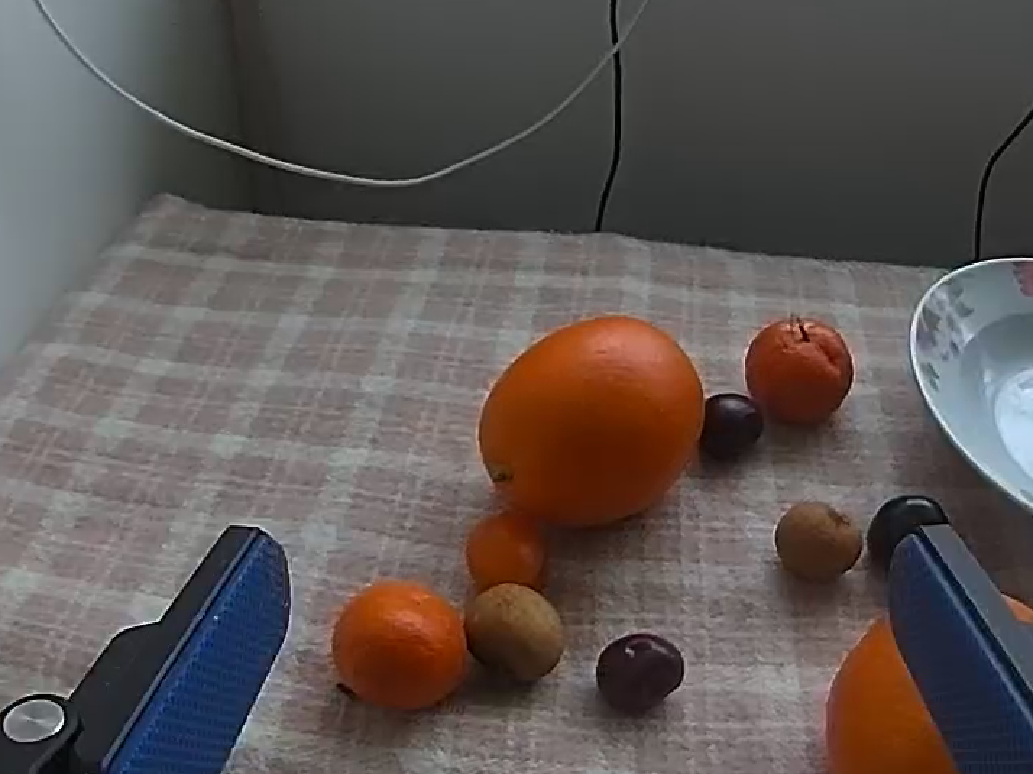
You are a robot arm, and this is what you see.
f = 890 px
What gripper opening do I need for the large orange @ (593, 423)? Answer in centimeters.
7.3
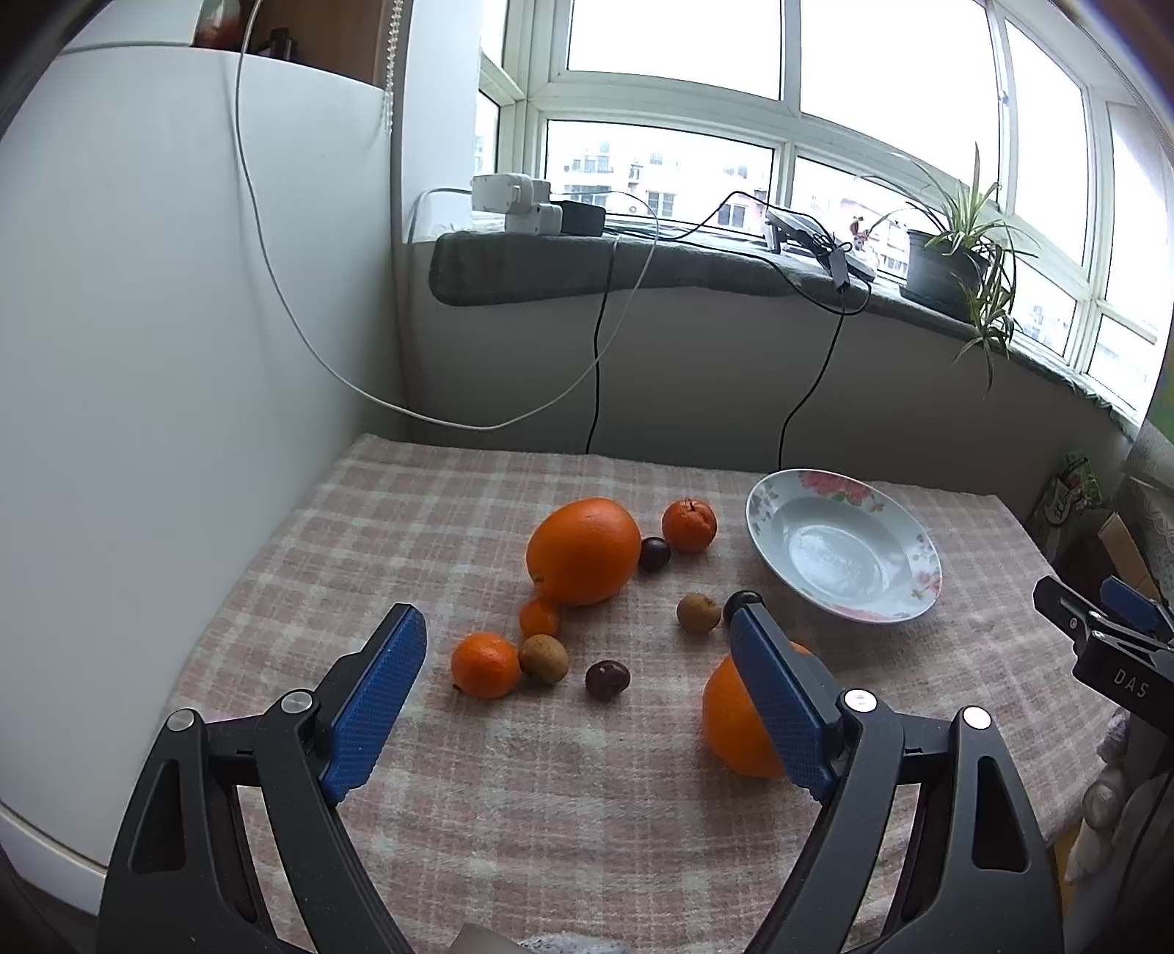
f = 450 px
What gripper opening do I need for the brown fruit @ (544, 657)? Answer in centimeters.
2.9
